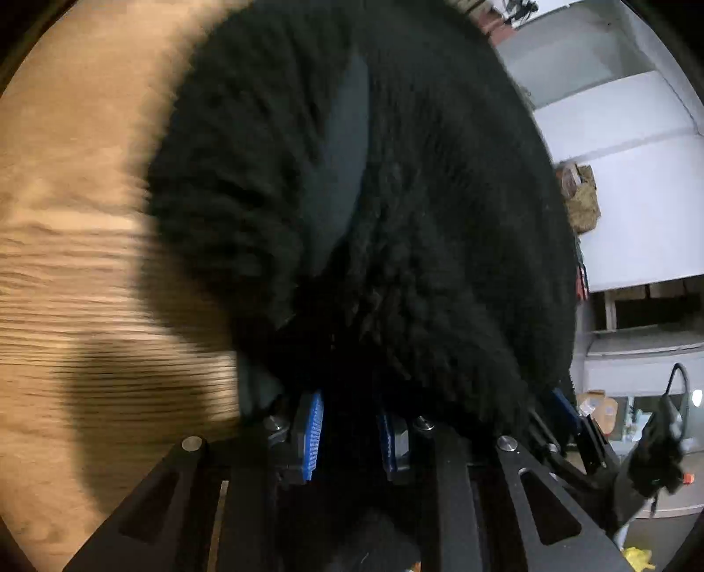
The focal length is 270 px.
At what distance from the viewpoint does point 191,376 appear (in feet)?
0.302

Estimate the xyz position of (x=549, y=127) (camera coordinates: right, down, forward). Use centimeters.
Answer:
(243.8, -210.3, 207.4)

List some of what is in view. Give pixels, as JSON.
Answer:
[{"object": "black fleece jacket", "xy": [396, 198]}, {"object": "smooth dark lining strip", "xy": [343, 145]}, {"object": "wooden table", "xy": [66, 264]}]

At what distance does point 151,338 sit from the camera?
0.084 m

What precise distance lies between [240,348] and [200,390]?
0.025 m

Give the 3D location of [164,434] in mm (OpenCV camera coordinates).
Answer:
(-75, 54, 82)

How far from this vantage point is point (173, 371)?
8.8cm

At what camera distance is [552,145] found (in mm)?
2115

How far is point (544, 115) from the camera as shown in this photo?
6.868ft

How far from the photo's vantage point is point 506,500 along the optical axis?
1.73 inches

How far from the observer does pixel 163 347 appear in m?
0.087

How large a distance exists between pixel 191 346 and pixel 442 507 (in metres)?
0.100

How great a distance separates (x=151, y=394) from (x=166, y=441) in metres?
0.021

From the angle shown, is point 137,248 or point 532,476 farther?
point 137,248

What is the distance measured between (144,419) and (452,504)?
0.110 m

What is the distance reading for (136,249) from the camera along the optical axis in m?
0.081
